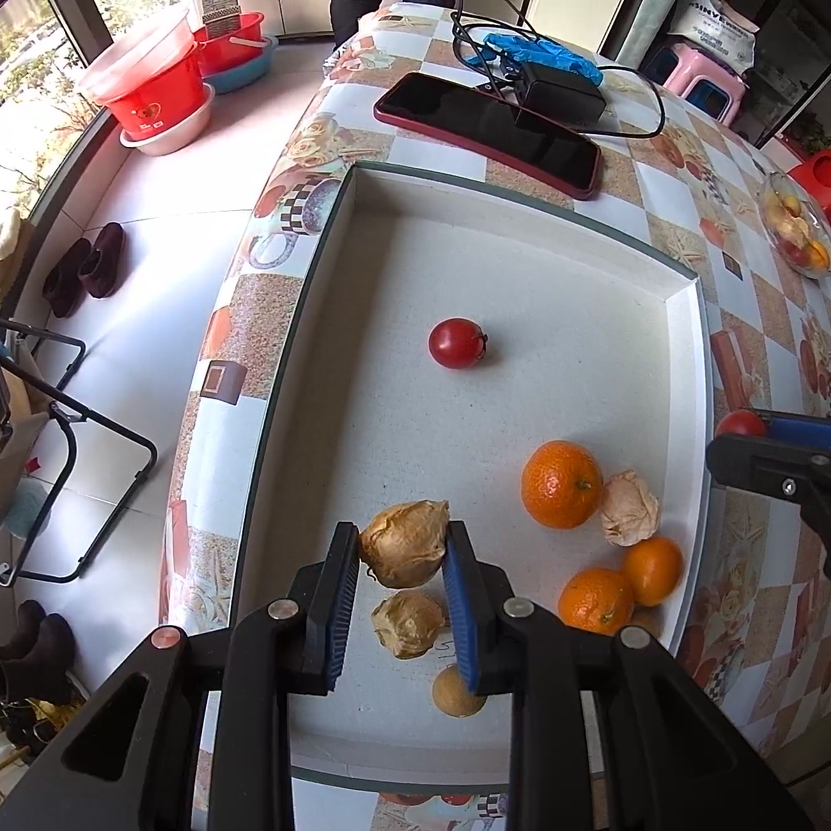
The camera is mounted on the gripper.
Operator: Before I do anything, I need to know how wide the small red tomato at 456,341 is. [cm]
Robot: 2.5cm
Operator: how far the phone at 480,122 from the small red tomato at 456,341
[cm]
Robot: 18.8cm
